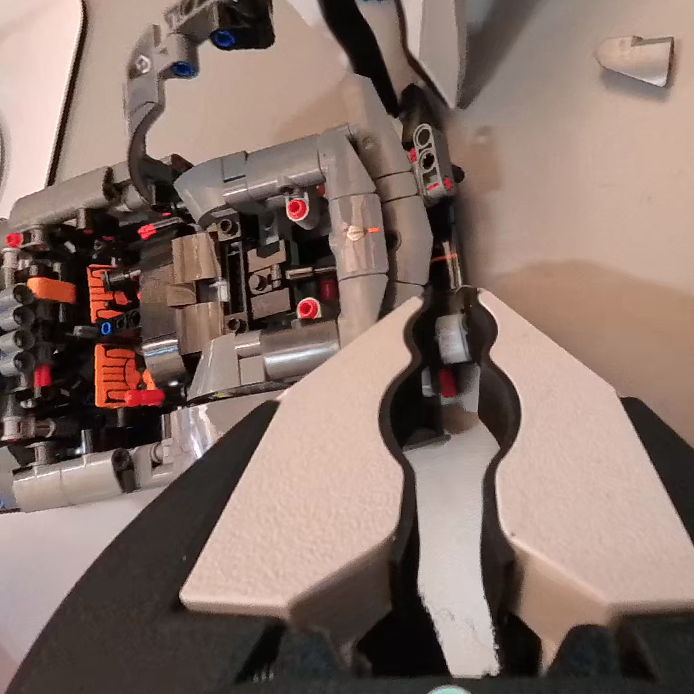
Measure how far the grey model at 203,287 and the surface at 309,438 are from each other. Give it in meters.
0.116 meters

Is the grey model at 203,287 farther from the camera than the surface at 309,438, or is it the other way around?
the grey model at 203,287

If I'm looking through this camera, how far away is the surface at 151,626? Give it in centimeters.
6.6 centimeters

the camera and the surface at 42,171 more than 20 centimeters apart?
yes

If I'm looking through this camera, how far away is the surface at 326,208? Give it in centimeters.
17.0 centimeters

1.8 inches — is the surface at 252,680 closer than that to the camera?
no

